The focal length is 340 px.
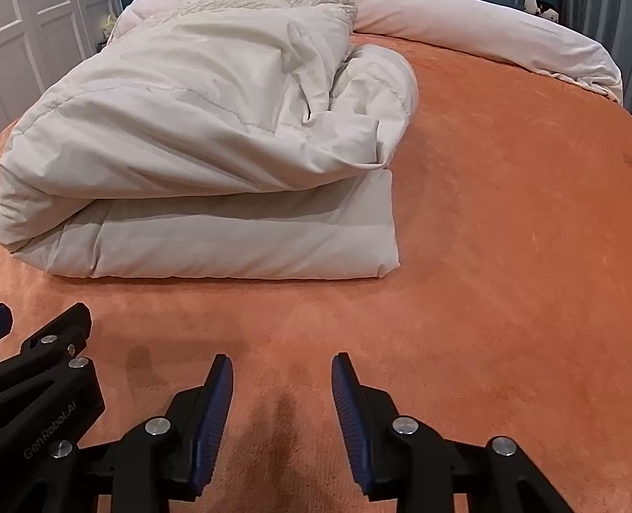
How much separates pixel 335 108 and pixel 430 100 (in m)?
0.318

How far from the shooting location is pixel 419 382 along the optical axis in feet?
0.509

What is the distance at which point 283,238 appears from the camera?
17.2cm

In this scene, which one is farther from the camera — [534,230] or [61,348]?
[534,230]

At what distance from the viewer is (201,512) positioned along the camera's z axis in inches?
4.33

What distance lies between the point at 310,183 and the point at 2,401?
0.137 metres

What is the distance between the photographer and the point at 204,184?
0.450 feet

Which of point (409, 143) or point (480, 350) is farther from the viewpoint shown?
point (409, 143)

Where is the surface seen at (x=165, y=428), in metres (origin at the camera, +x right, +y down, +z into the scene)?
(-0.036, 0.042, 0.070)

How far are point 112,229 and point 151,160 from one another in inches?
2.42

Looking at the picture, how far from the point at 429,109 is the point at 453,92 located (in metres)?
0.112

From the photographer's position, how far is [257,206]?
0.169 metres

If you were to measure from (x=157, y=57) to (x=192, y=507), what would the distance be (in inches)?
8.76

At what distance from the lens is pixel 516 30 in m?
0.645

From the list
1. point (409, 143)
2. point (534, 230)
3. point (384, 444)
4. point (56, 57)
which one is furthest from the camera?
point (56, 57)

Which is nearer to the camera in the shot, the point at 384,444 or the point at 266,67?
the point at 384,444

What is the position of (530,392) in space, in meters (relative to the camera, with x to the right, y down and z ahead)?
(0.120, 0.071, 0.147)

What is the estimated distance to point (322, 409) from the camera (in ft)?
0.478

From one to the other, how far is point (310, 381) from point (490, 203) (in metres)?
0.207

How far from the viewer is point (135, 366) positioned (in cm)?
15.5

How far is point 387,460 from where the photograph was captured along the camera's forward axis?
6.9 cm

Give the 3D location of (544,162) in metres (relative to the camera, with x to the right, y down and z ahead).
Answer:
(0.270, -0.112, 0.319)

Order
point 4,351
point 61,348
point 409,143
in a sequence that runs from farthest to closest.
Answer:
point 409,143, point 4,351, point 61,348
